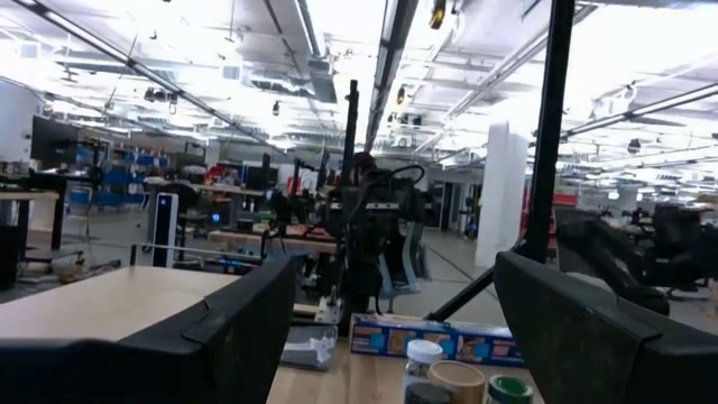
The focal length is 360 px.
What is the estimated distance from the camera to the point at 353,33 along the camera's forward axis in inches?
152.58

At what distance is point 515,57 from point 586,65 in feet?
2.373

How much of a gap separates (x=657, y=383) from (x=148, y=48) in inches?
221.83

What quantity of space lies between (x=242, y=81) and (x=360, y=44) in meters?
1.750

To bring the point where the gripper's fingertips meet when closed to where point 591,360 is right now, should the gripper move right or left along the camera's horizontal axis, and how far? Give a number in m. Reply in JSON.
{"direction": "right", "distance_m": 0.033}

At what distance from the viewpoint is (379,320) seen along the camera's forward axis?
70.2 centimetres

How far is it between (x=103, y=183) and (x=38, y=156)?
661 millimetres

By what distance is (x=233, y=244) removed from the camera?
238.1 centimetres

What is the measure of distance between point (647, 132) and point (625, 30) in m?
2.132

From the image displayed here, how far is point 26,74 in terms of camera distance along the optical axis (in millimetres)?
4403

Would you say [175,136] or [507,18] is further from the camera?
[175,136]

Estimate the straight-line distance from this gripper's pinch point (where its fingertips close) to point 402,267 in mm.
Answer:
2337

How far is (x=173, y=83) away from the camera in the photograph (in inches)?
189.86

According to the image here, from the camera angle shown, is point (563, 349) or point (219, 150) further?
point (219, 150)

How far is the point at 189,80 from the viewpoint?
4.841 metres

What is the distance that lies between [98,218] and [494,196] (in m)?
4.859

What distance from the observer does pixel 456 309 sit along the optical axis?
2.472 feet

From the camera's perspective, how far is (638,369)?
0.184ft

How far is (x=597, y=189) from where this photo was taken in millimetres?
4791

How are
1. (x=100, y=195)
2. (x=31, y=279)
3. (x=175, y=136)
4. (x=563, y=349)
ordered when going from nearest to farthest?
1. (x=563, y=349)
2. (x=31, y=279)
3. (x=100, y=195)
4. (x=175, y=136)

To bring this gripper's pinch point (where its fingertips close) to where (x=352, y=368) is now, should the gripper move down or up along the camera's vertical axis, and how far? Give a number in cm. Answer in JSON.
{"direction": "down", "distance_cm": 25.6}

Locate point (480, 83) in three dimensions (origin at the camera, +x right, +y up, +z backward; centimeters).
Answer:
(149.6, 153.1, -454.5)

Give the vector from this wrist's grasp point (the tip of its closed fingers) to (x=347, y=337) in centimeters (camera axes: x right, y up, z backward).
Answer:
(-3.9, -25.1, -63.6)

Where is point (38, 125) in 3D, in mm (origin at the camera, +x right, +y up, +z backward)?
(-3572, 892, -3982)

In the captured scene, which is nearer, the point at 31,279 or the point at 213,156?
the point at 31,279

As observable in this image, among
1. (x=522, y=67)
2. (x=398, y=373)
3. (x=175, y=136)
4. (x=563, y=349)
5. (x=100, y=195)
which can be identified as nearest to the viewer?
(x=563, y=349)

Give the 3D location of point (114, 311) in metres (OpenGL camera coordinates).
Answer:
(-0.257, -0.110, -0.376)
